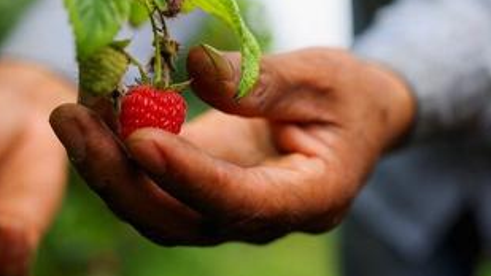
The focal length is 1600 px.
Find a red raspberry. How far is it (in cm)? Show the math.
Location: (151, 110)
Endpoints: (118, 115), (186, 107)
Span in the image = √((186 - 118)² + (115 - 107)²) = 68 px
Real span ≈ 2.2 cm
Depth = focal length · real span / span in the image = 1600 · 2.2 / 68 = 51.8 cm
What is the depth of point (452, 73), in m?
0.735
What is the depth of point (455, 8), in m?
0.761
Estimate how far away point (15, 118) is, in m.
0.742
